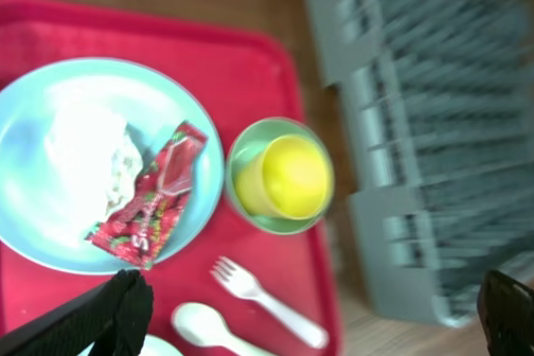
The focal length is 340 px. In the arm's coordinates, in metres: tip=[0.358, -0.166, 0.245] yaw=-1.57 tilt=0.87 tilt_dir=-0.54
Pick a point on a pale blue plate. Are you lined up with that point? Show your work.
Pale blue plate: at (19, 198)
Where the gripper would land if lowered vertically: (161, 263)
Gap right in the picture ≈ -0.109 m
Gap up in the picture ≈ 0.048 m
Picture right, in the arm's axes = (cos(yaw), sin(yaw)) = (cos(-1.57), sin(-1.57)) = (0.001, -1.000)
Picture up, in the arm's axes = (-sin(yaw), cos(yaw)) = (1.000, 0.001)
Move = gap right × picture right + gap up × picture up = -0.109 × (0.001, -1.000) + 0.048 × (1.000, 0.001) = (0.048, 0.109) m
Target = tip + move = (0.358, -0.166) + (0.048, 0.109) = (0.406, -0.057) m
Distance to move = √(0.048² + 0.109²) = 0.119 m
Lined up (within 0.02 m)? 0.119 ≥ 0.02, so no
